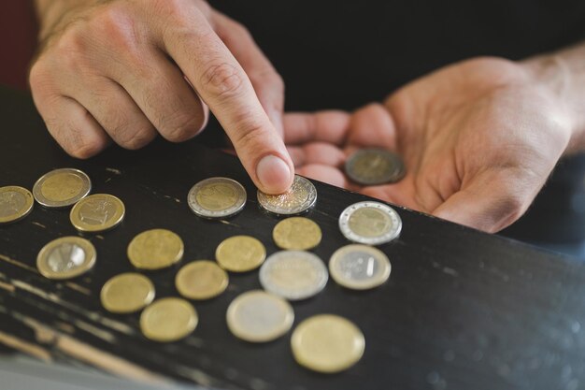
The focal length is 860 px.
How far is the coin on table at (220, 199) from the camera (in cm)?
35.7
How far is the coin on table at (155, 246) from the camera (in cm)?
33.0
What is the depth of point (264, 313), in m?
0.302
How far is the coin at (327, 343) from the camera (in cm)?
29.4
